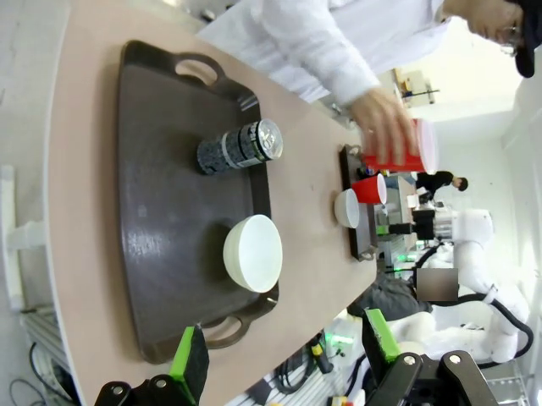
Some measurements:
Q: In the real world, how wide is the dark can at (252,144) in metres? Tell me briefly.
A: Around 0.050 meters, I'd say.
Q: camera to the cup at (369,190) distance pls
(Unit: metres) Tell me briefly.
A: 0.994 meters from the camera.
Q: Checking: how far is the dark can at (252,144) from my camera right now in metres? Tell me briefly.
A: Somewhere near 0.355 meters.
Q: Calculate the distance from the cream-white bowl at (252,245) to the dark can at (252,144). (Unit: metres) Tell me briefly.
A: About 0.143 meters, straight-line.
